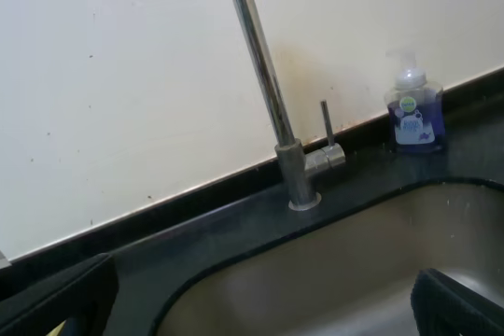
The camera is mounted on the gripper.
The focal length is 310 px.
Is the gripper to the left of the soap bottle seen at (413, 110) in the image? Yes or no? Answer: yes
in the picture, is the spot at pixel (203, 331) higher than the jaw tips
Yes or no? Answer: No.
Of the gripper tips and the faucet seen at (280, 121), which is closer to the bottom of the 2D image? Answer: The gripper tips are nearer the bottom of the 2D image than the faucet seen at (280, 121).
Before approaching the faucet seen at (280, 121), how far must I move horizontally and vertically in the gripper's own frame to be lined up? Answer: To line the gripper up with the faucet seen at (280, 121) in its own frame, it should move 1.5 centimeters to the right and 5.7 centimeters down.
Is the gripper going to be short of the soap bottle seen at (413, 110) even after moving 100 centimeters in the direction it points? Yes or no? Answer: no
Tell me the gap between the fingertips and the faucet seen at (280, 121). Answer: 32.1 centimeters, roughly.
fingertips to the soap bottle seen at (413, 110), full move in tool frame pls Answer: The gripper should go 21.8 centimeters to the right, 6.2 centimeters down and 38.3 centimeters forward.
